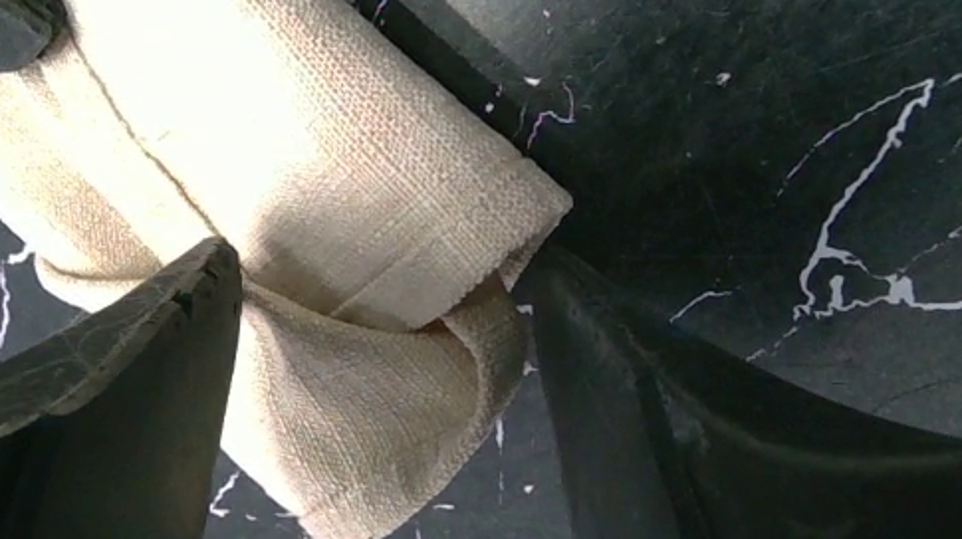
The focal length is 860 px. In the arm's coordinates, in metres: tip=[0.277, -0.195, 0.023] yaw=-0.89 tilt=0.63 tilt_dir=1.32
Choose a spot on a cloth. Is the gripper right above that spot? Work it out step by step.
Cloth: pixel (225, 115)
Spot straight below the gripper: (385, 256)
Gap right in the image ~ -0.027 m
Gap up in the image ~ 0.024 m
Image right, in the arm's axes = (cos(yaw), sin(yaw)) = (cos(-0.89), sin(-0.89)) = (0.629, -0.777)
Image up, in the arm's axes = (-sin(yaw), cos(yaw)) = (0.777, 0.629)
Move = gap right * image right + gap up * image up = -0.027 * (0.629, -0.777) + 0.024 * (0.777, 0.629) = (0.002, 0.036) m
New position = tip + move = (0.277, -0.195) + (0.002, 0.036) = (0.279, -0.159) m
Length of the move = sqrt(0.002**2 + 0.036**2) = 0.036 m
Lined up (within 0.02 m)? 0.036 >= 0.02, so no
